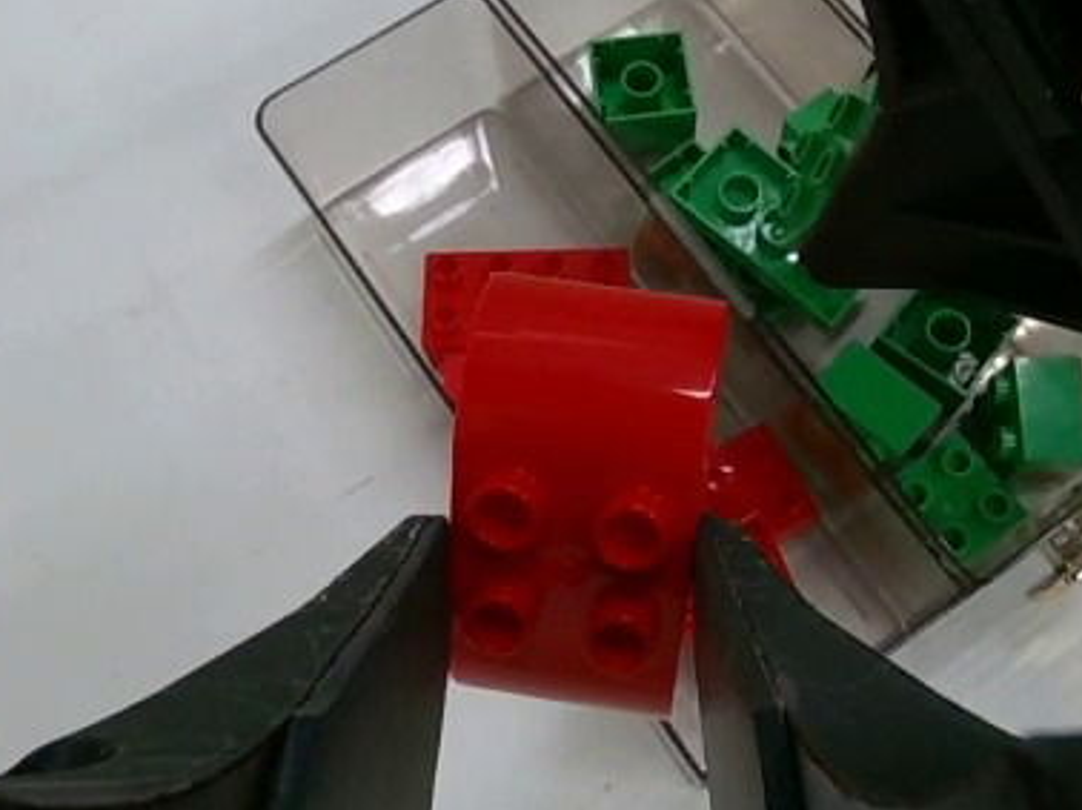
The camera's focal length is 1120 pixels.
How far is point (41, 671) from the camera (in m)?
0.328
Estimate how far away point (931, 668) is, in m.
0.321
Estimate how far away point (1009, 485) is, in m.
0.315
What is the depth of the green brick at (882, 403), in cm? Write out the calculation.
Real size ≈ 3.1 cm
Edge pixels: (838, 359), (917, 438)
Size in the image = √((917 − 838)² + (438 − 359)²) = 112 px
Distance from the camera = focal length × real size ÷ size in the image = 1120 × 3.1 ÷ 112 = 31.0 cm
